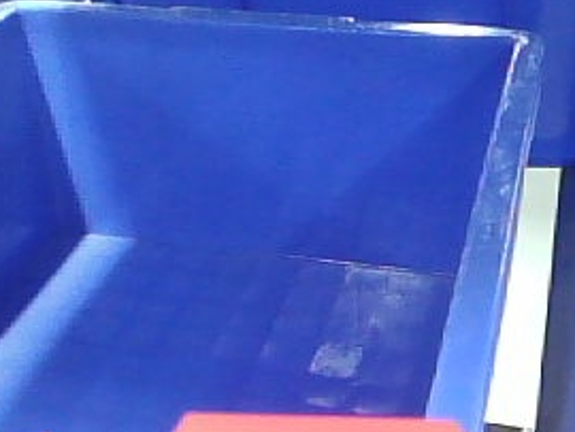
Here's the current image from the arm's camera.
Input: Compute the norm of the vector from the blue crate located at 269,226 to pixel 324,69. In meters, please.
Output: Approximately 0.120 m.
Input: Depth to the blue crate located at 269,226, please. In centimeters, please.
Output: It's about 71.4 cm away.
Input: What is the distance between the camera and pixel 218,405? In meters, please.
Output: I'd estimate 0.589 m.
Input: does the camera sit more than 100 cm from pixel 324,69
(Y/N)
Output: N
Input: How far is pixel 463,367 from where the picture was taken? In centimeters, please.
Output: It's 35.9 cm away.
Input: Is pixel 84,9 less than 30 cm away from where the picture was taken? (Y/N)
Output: N
